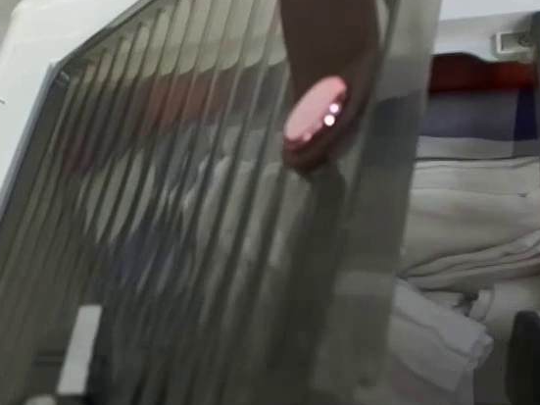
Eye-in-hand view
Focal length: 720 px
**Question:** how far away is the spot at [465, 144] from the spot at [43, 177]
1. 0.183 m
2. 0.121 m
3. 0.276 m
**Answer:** 1

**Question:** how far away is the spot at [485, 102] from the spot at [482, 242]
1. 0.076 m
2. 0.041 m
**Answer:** 1

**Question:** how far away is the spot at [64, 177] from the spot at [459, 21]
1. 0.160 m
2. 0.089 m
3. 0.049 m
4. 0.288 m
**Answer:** 1

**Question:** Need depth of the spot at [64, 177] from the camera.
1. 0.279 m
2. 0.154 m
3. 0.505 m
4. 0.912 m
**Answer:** 1

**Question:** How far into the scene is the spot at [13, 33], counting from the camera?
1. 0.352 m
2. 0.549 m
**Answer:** 1

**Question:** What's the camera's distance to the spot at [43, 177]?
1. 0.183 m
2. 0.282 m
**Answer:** 2

